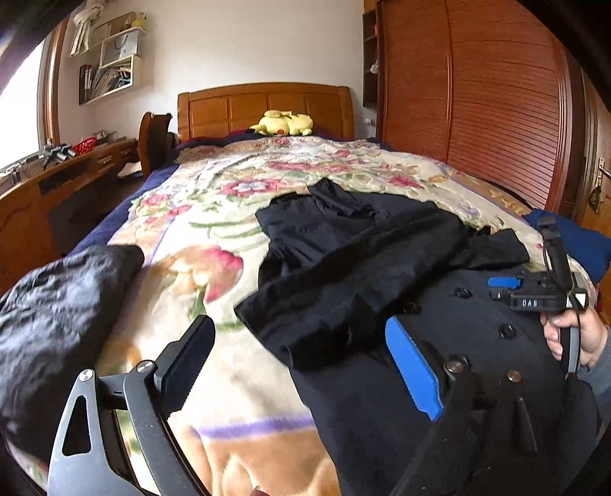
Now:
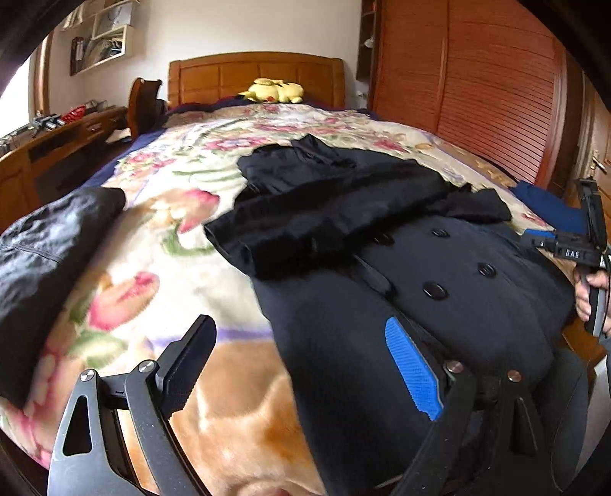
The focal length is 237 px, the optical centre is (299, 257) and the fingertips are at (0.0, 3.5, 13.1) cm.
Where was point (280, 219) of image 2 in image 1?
[310, 296]
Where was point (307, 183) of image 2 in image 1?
[334, 250]
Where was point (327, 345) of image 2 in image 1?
[366, 435]
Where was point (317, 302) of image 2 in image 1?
[354, 392]
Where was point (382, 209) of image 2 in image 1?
[410, 276]
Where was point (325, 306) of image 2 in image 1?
[362, 396]
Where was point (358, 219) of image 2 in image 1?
[388, 292]
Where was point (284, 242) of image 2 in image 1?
[321, 335]
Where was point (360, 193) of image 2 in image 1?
[385, 255]
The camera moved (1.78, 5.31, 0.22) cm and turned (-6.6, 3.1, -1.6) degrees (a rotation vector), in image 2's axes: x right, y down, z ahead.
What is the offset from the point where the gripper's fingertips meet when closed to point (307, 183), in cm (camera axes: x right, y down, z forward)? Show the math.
Match in image 1: (334, 250)
Lens distortion: too large to triangulate
Estimated depth ≈ 28.4 cm
Right of the camera ≈ 1.0 cm
Down from the camera ≈ -9.2 cm
Offset = (right, down, depth) - fingertips = (1.0, -9.2, 28.4) - (0.0, 3.5, 13.1) = (1.0, -12.7, 15.3) cm
Would the fingertips close on that exact spot? no
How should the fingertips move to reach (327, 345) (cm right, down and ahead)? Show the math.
Match in image 1: (366, 435)
Lens distortion: too large to triangulate
Estimated depth ≈ 13.8 cm
Right of the camera ≈ 1.7 cm
Down from the camera ≈ 5.4 cm
Offset = (right, down, depth) - fingertips = (1.7, 5.4, 13.8) - (0.0, 3.5, 13.1) = (1.7, 1.9, 0.7) cm
Would the fingertips close on that exact spot? no
